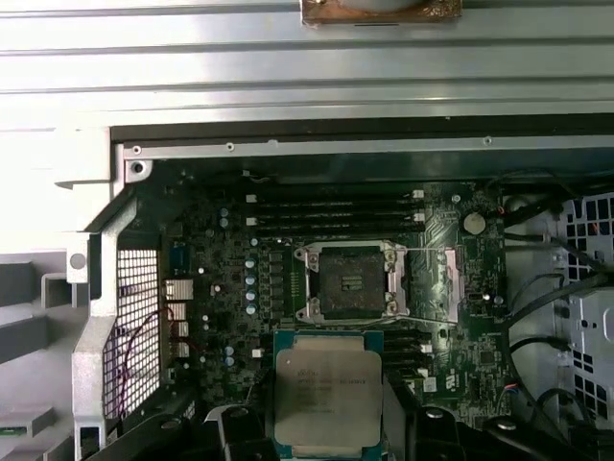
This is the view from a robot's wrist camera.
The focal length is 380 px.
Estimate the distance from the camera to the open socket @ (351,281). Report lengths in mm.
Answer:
About 346 mm.
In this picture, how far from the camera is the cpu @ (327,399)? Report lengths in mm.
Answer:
About 151 mm.
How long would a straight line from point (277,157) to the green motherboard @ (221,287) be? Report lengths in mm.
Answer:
About 171 mm.
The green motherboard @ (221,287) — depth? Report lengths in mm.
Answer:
About 339 mm.
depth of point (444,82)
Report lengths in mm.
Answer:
About 374 mm.
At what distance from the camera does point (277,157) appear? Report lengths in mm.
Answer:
About 206 mm.
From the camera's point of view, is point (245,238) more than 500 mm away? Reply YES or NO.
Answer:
NO.
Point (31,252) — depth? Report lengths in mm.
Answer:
About 368 mm.
